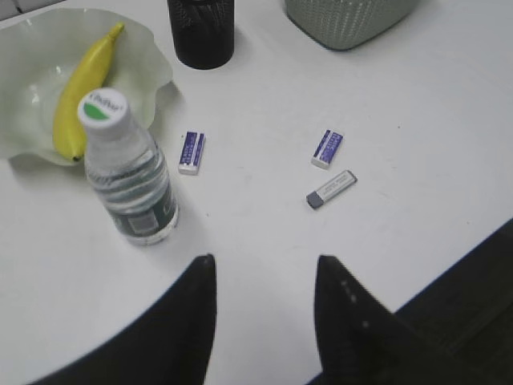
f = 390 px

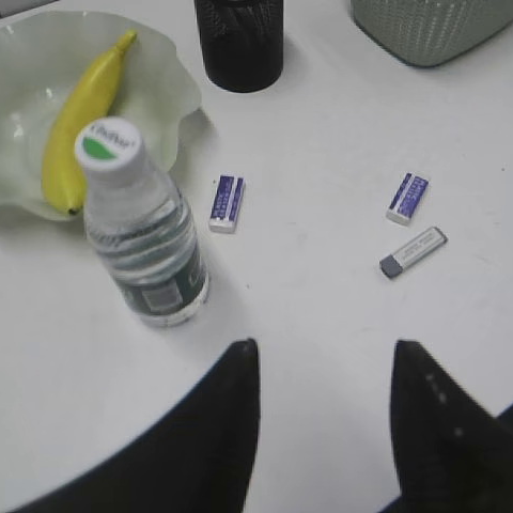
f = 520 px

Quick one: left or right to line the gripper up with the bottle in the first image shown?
left
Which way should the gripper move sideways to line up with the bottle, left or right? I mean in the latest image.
left
